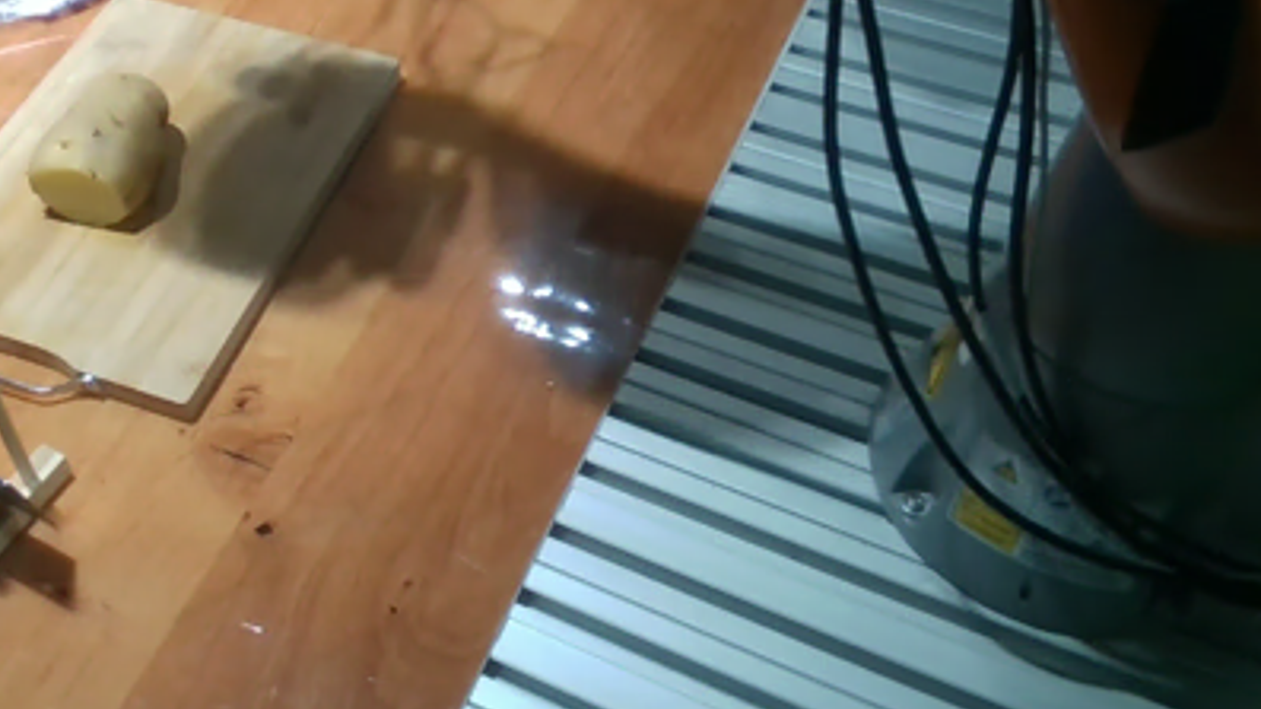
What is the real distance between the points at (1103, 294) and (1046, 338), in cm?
3.2
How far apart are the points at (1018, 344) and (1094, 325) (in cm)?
3.8
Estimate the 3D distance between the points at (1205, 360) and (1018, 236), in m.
0.098
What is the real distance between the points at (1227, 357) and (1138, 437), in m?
0.053
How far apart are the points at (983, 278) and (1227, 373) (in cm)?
11.5
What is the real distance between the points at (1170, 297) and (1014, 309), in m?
0.067
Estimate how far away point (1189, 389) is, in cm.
64.7
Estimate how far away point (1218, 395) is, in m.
0.646
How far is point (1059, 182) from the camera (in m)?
0.688
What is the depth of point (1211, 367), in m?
0.645
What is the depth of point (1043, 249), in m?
0.684
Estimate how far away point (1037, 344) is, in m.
0.680
